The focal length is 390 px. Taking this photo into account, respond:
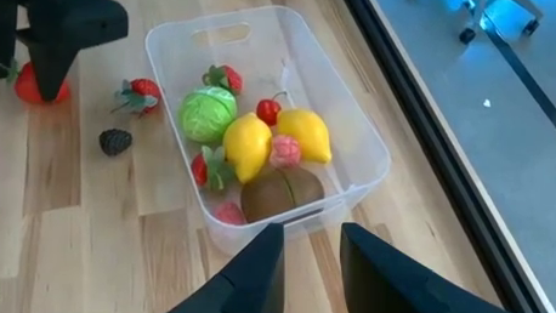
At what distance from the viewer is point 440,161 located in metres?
0.372

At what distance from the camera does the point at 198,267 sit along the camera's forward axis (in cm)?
30.2

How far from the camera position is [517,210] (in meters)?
1.374

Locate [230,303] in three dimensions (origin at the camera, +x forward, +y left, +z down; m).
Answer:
(0.062, 0.008, 0.024)

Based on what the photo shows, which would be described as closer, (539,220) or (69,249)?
(69,249)

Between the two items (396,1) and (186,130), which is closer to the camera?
(186,130)

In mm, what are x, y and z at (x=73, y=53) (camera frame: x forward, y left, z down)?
(295, 152, -76)

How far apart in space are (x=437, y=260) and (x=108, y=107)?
32.8 cm

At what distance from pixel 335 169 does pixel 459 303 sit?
30.6 centimetres

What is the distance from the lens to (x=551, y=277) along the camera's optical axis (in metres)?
1.248

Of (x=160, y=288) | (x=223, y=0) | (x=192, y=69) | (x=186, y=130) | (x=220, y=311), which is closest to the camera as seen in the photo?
(x=220, y=311)

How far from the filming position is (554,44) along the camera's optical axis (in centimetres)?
193.0

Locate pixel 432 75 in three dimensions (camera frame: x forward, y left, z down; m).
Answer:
(1.699, -0.664, -0.344)

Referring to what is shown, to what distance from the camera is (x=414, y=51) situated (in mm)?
1775

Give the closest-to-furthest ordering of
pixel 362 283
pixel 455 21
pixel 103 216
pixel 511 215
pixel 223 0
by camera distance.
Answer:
1. pixel 362 283
2. pixel 103 216
3. pixel 223 0
4. pixel 511 215
5. pixel 455 21

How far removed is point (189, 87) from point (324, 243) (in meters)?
0.204

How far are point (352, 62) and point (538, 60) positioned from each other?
183.5 cm

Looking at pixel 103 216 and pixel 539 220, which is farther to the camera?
pixel 539 220

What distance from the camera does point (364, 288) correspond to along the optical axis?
3.23 inches

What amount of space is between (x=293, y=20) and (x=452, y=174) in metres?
0.210

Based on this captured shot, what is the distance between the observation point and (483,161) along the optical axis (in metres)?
1.477

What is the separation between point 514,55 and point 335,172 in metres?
1.883

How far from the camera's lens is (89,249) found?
0.300 meters
